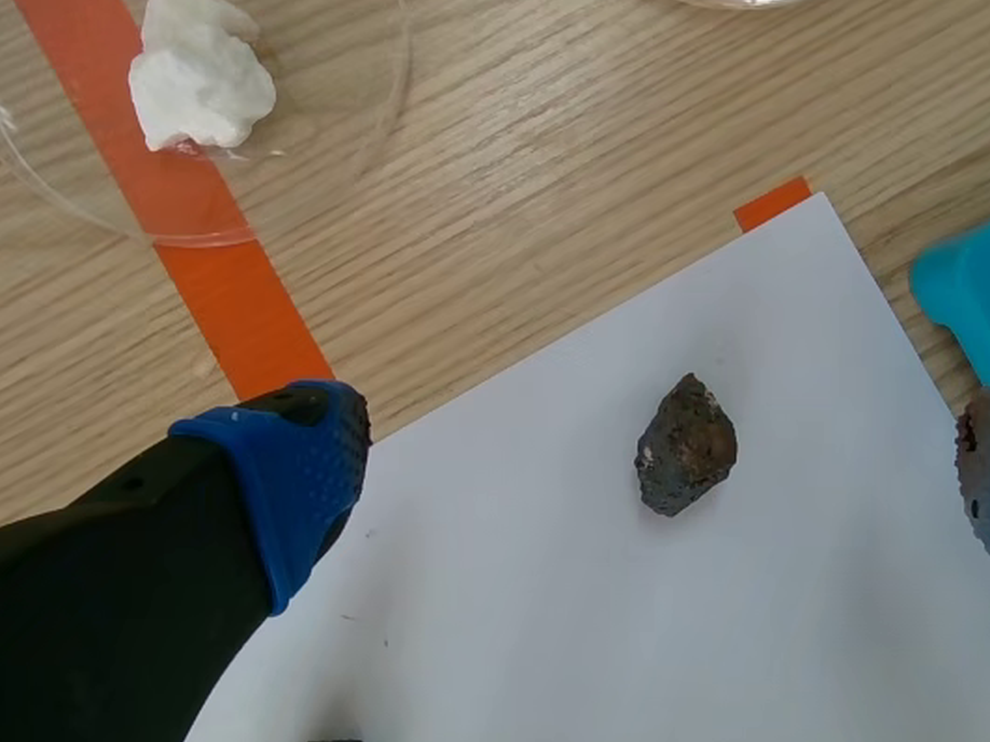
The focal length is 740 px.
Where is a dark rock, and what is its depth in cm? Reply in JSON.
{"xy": [687, 442], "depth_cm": 14.5}
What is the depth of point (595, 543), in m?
0.162
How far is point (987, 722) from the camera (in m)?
0.167
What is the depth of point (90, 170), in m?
0.159
